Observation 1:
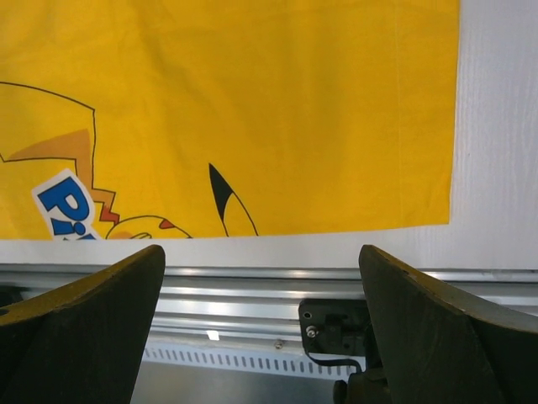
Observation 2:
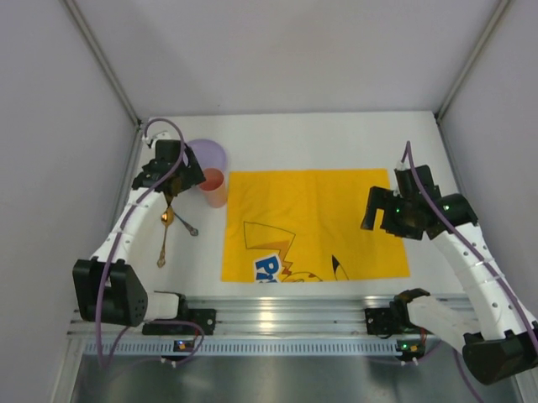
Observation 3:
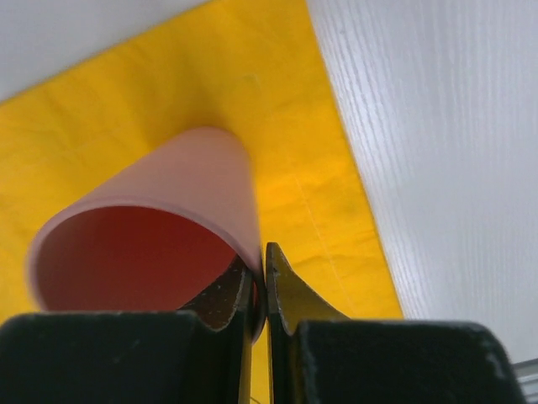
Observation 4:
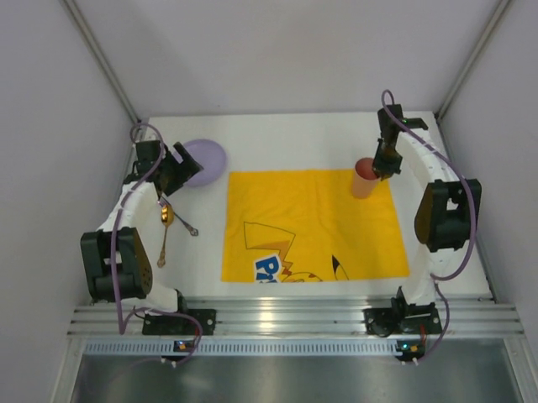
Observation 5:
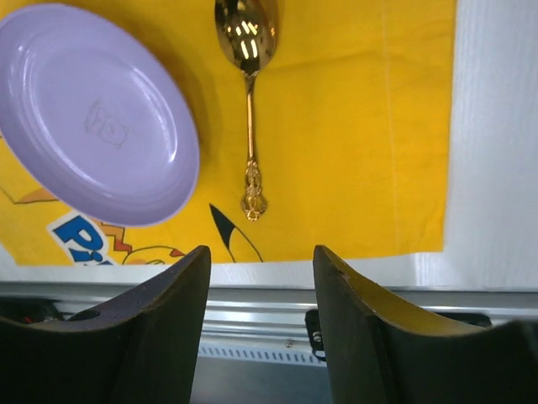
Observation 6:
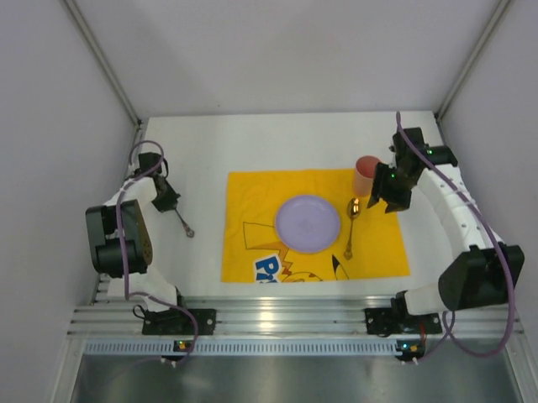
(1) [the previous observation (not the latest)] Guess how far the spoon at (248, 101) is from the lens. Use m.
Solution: about 0.262 metres
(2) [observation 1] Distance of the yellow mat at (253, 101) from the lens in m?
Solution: about 0.288 metres
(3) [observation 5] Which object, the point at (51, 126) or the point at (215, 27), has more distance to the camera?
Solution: the point at (51, 126)
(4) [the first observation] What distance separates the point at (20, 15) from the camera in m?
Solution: about 0.305 metres
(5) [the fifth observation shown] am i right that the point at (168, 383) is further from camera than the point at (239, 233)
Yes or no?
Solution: no
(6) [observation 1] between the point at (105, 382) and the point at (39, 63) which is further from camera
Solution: the point at (39, 63)
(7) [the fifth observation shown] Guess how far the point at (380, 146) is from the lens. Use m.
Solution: about 0.263 metres
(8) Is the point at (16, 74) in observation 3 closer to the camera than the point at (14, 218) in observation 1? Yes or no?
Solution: yes
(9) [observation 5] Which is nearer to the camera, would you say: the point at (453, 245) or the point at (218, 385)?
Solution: the point at (453, 245)
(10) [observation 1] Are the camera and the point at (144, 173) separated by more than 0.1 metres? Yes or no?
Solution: yes
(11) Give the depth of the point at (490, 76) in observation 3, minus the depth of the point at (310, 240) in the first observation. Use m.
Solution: -0.129 metres
